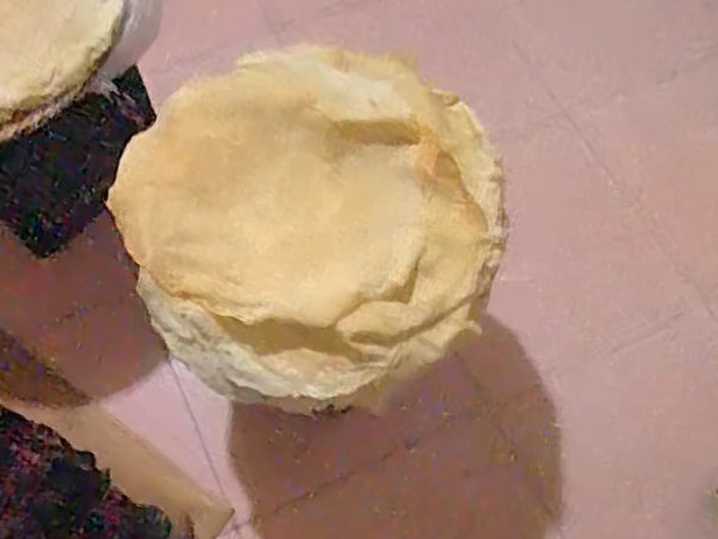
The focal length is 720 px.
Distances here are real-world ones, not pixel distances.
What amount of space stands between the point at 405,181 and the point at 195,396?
58.4 centimetres

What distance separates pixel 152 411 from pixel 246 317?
49.6 centimetres

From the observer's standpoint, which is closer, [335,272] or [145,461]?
[335,272]

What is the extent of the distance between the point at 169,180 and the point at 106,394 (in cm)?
50.3

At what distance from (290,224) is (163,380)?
0.504 metres

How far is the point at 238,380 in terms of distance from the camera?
81.1 centimetres

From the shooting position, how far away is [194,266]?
821mm

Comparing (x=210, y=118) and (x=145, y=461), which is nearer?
(x=210, y=118)

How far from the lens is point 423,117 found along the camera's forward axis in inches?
34.47

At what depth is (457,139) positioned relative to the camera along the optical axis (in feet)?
2.854

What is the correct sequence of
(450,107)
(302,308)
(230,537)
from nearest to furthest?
(302,308), (450,107), (230,537)

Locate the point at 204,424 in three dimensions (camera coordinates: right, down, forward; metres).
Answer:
(-0.262, 0.261, 1.212)

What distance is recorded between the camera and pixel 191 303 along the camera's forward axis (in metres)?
0.801

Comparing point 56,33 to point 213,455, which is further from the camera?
point 213,455

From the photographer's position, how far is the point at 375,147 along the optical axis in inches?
34.81

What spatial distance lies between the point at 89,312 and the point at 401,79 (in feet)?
2.248

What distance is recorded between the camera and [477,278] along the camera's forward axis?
2.760 feet

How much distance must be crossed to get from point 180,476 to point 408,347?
1.802 ft

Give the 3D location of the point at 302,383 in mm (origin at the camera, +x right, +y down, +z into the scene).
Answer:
(-64, 128, 806)

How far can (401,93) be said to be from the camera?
876mm

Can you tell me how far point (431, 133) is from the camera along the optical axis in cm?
87.2

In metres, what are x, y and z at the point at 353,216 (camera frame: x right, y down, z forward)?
(-0.006, -0.064, 0.869)

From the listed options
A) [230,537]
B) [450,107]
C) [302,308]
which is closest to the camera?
[302,308]
